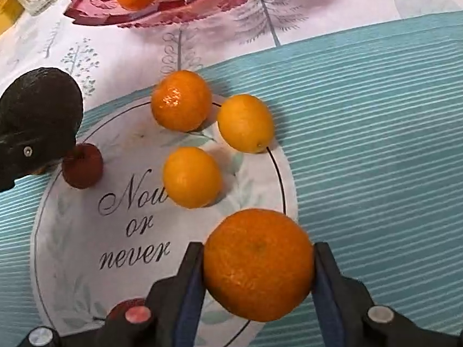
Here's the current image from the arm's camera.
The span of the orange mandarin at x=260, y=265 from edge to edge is 0.04 m.
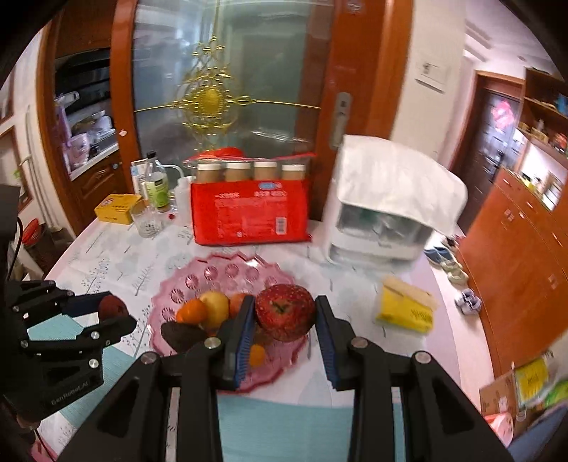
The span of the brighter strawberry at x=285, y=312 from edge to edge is 0.03 m.
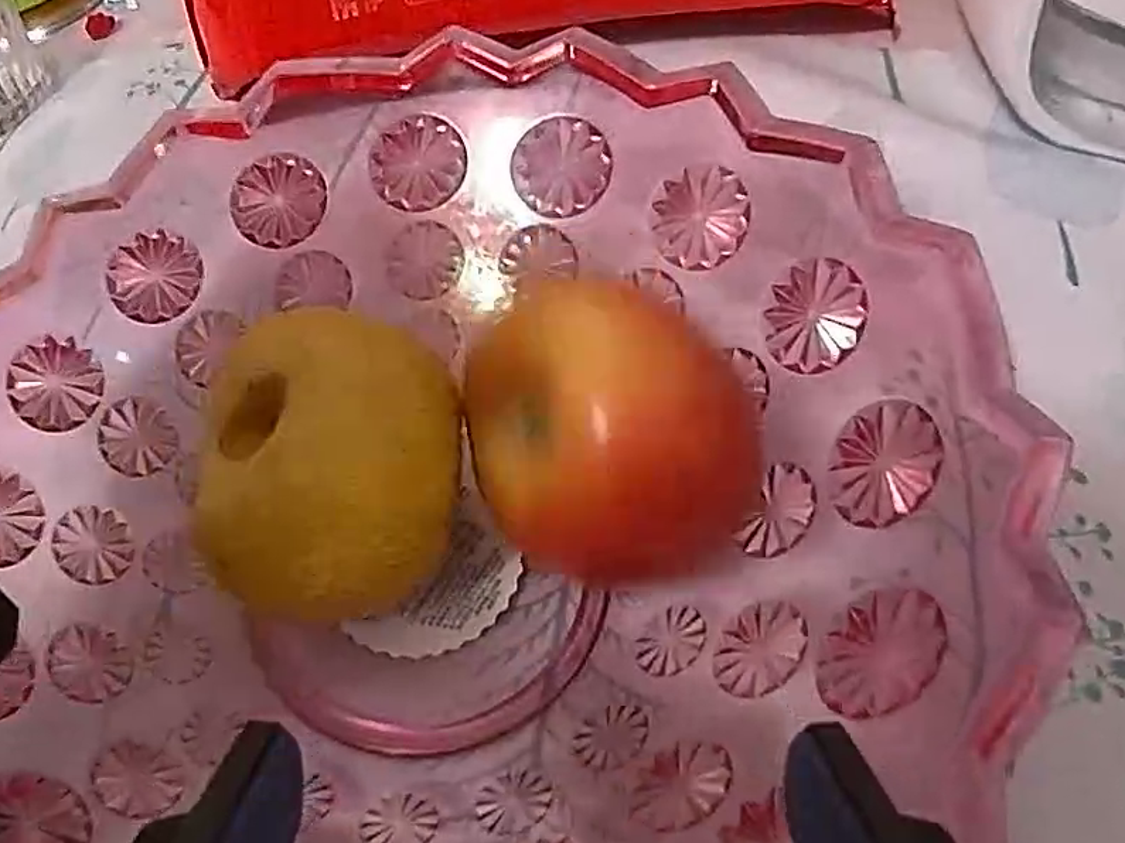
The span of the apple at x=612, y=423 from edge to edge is 0.06 m.
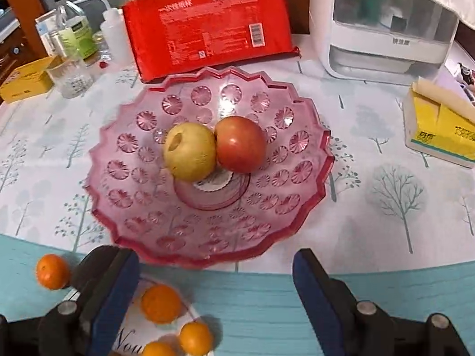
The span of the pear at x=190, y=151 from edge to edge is 0.06 m.
